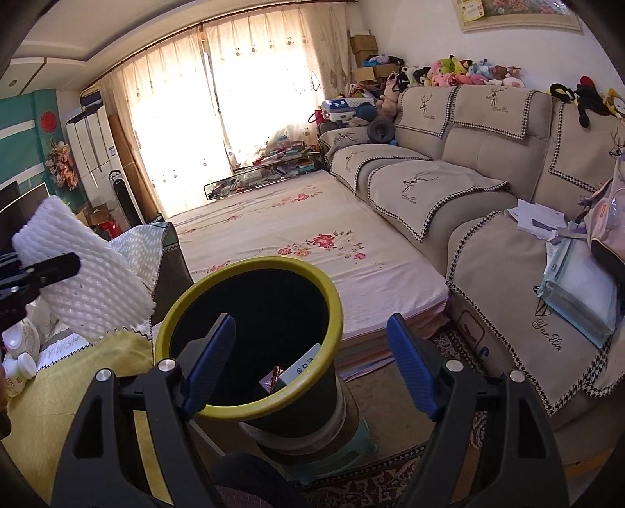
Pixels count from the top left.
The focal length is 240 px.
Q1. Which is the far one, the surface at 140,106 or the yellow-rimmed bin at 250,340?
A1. surface at 140,106

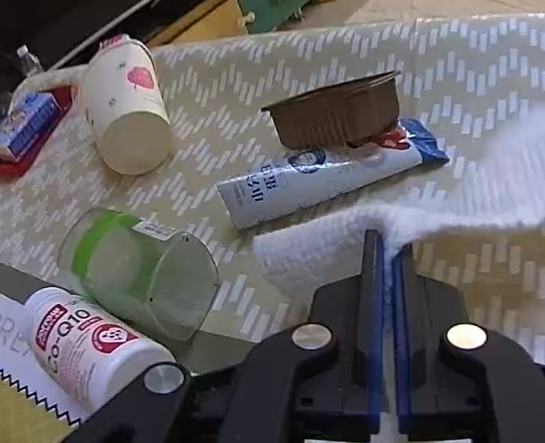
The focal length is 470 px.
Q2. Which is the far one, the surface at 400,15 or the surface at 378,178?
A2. surface at 400,15

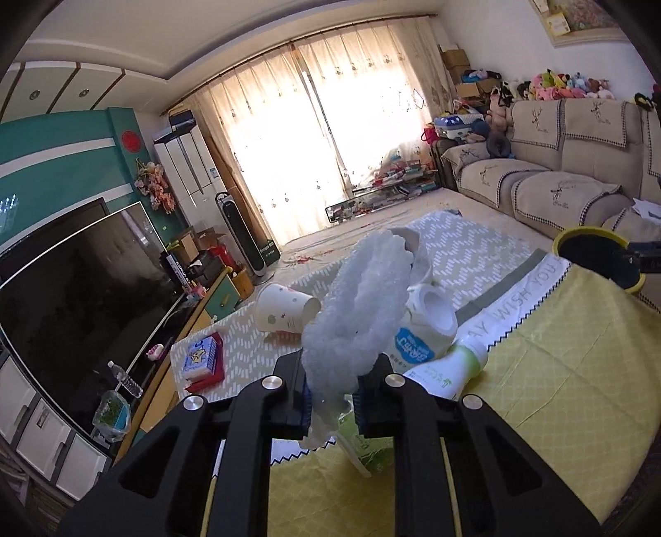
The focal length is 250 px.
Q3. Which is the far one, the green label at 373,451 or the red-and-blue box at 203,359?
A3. red-and-blue box

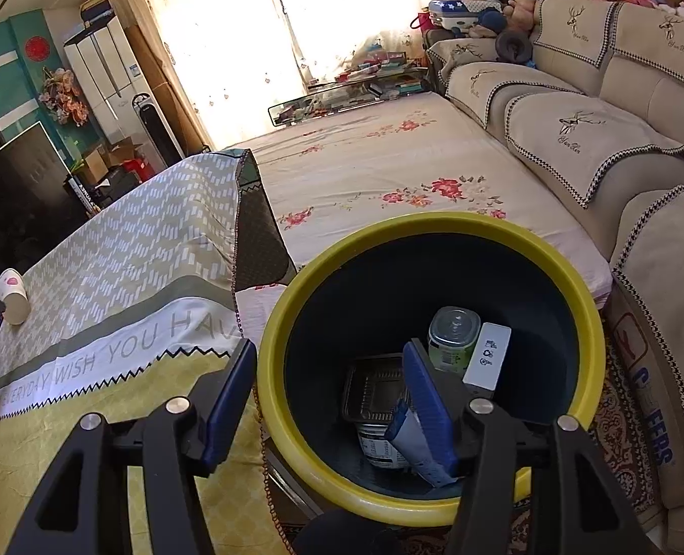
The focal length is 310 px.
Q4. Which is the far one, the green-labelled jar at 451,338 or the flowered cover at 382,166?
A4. flowered cover

